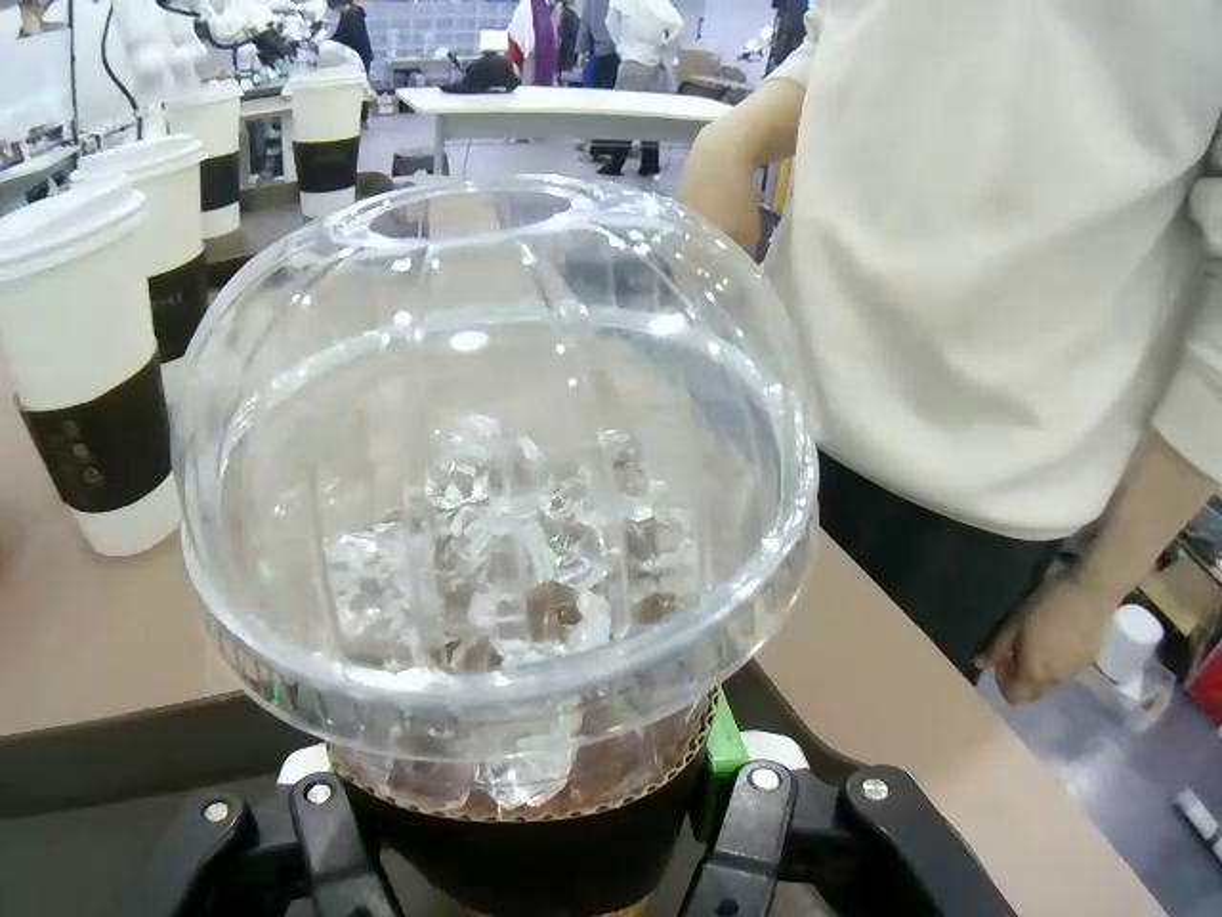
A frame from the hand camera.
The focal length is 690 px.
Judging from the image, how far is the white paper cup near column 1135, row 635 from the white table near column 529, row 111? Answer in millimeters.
~2024 millimeters
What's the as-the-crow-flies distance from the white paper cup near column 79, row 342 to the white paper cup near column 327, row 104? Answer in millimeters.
Around 528 millimeters.
